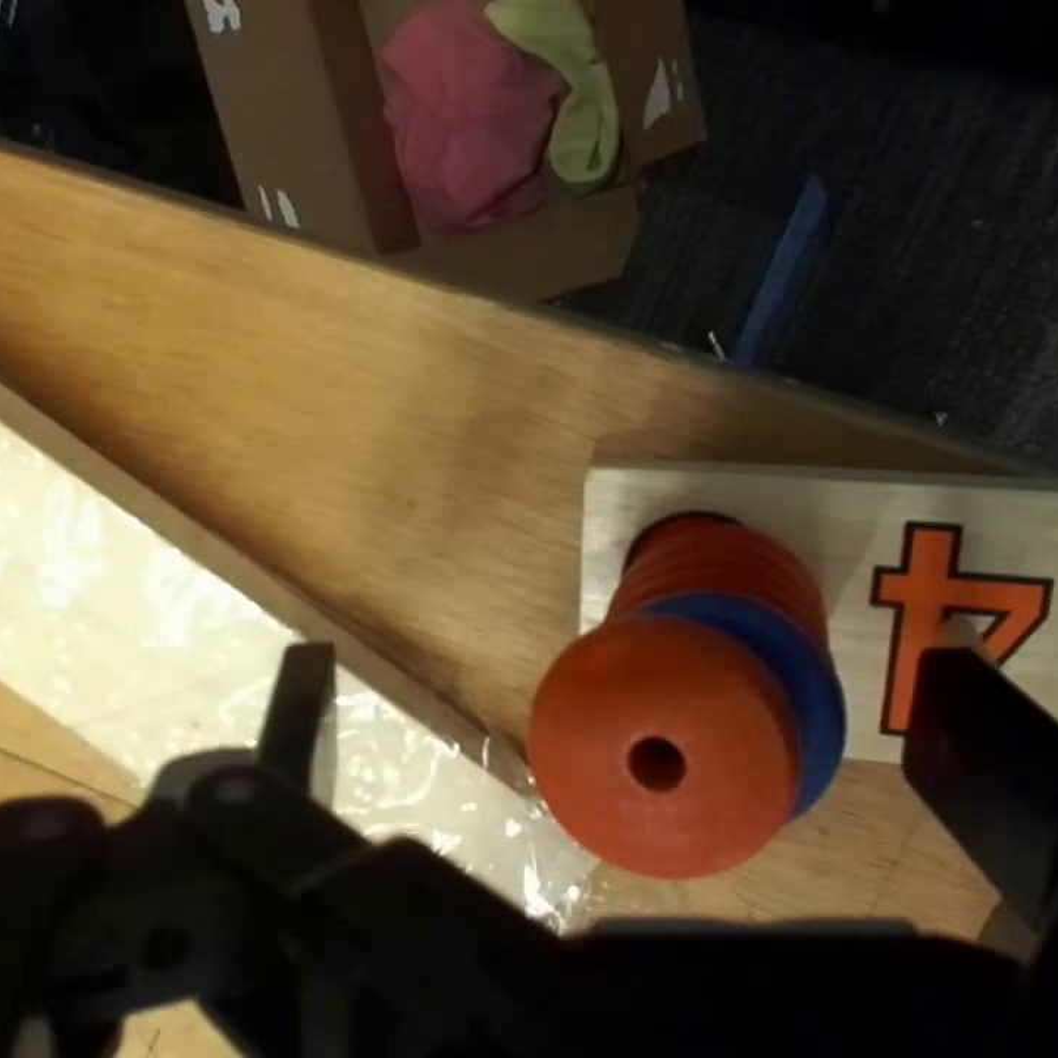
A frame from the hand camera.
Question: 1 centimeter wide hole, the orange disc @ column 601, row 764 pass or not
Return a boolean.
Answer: false

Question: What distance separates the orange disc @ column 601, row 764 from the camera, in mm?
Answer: Approximately 146 millimeters.

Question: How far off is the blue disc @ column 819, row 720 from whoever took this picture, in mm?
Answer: Looks like 152 millimeters.

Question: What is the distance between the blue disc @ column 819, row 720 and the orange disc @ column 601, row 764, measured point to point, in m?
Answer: 0.033 meters

